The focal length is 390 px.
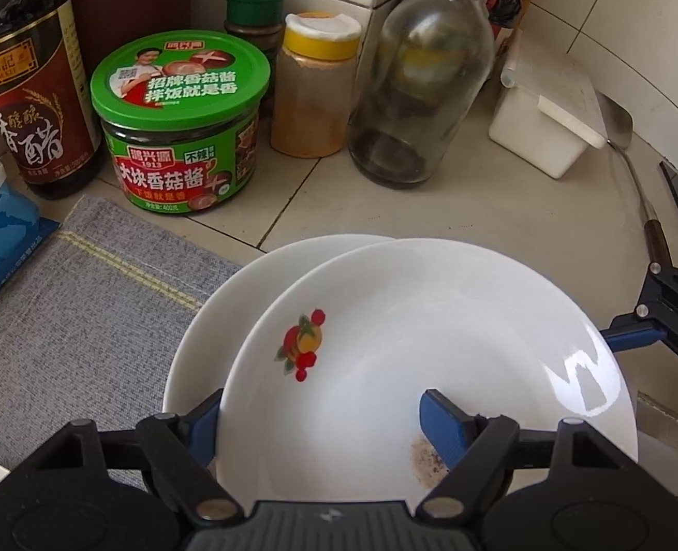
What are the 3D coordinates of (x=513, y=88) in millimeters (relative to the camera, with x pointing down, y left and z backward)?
(-167, -153, -287)

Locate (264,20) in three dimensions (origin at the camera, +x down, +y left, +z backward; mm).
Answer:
(-169, 47, -211)

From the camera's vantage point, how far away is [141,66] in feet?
0.574

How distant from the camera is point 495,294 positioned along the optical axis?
0.569ft

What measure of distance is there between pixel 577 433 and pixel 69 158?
0.285m

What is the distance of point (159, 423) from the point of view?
9.1 cm

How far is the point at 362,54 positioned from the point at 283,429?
23.5 cm

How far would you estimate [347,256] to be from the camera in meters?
0.159

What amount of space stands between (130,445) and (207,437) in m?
0.031

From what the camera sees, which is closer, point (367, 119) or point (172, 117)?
point (172, 117)

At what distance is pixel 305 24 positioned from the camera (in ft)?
0.649

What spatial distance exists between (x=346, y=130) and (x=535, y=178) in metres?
0.191

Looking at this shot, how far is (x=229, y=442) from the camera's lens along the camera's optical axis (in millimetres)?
118

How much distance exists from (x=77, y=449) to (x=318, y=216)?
0.194m

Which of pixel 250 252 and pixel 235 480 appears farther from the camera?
pixel 250 252

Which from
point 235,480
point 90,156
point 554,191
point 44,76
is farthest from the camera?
point 554,191

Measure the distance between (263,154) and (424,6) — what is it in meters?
0.151

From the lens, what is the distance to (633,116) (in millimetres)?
510

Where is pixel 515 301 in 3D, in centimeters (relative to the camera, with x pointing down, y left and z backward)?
(1.1, -8.5, -17.2)

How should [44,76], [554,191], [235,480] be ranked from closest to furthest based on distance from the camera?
[235,480] < [44,76] < [554,191]

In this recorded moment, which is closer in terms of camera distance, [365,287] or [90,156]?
[365,287]

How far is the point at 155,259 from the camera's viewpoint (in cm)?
20.2

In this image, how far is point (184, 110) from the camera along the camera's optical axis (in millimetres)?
164
